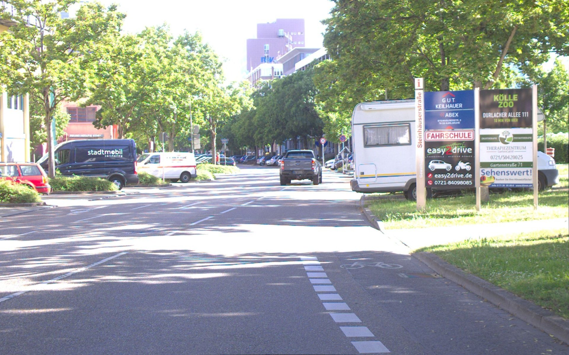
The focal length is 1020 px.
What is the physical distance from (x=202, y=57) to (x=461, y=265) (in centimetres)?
5705

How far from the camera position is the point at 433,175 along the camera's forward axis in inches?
945

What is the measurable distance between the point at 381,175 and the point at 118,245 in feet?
40.3

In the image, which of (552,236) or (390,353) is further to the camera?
(552,236)

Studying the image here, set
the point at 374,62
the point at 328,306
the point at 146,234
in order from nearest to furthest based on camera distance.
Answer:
the point at 328,306, the point at 146,234, the point at 374,62

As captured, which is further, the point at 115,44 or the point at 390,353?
the point at 115,44

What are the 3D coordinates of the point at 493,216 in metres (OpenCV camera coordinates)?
(4.69, 0.94, 22.57)

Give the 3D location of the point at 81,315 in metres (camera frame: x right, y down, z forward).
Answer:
(-1.94, 1.36, 9.79)

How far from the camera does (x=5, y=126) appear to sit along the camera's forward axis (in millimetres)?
56740

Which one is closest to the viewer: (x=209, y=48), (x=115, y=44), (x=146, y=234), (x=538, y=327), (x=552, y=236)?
(x=538, y=327)

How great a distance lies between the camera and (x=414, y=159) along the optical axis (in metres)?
28.6

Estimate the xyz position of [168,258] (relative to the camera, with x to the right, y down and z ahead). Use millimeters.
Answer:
(-1727, 1267, 15317)

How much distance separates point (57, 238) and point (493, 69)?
11503 millimetres

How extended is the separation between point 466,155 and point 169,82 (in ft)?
105

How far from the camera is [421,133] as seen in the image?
28.6 m

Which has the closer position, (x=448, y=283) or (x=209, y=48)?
(x=448, y=283)

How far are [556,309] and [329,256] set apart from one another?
650 centimetres

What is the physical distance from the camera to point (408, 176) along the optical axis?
28.6m

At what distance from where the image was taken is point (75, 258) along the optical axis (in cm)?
1569

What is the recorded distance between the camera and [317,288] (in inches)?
471

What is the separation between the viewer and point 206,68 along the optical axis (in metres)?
68.1

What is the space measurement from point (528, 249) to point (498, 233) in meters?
4.04

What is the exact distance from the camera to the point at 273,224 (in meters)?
22.4
